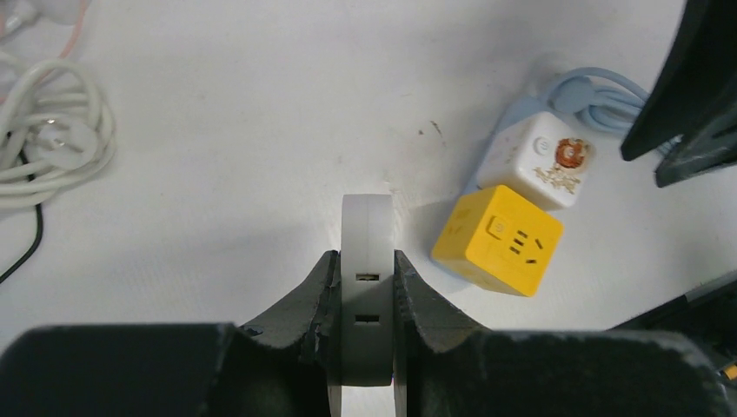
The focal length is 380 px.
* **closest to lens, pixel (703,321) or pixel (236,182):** pixel (236,182)
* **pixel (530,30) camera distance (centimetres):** 39.8
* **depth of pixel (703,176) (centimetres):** 42.6
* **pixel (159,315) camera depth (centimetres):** 28.4
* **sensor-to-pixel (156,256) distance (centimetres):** 28.8
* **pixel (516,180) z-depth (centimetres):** 27.6
